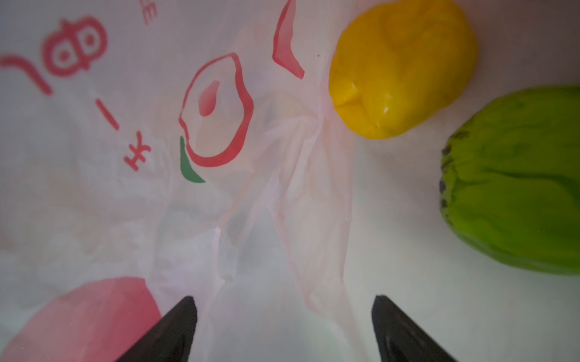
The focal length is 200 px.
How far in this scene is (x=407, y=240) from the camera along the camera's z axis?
18.6cm

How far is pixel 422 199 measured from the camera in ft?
0.540

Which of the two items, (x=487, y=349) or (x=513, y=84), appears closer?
(x=513, y=84)

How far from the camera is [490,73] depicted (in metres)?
0.114

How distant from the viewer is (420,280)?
181 millimetres

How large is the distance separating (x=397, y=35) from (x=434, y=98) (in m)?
0.040

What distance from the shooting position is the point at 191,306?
0.298 feet

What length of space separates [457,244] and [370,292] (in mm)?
111

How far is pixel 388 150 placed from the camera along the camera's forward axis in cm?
18.3

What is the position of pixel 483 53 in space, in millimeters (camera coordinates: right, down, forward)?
(112, -73, 115)

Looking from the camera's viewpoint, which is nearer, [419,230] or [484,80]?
[484,80]

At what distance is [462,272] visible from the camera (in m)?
0.148

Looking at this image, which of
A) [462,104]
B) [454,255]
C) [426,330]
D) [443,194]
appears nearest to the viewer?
[443,194]

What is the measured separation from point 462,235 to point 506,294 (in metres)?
0.073

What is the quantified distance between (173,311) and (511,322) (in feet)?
0.643

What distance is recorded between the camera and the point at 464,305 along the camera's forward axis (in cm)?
15.2

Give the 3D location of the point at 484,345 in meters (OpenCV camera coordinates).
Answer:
(0.143, 0.102, 0.144)
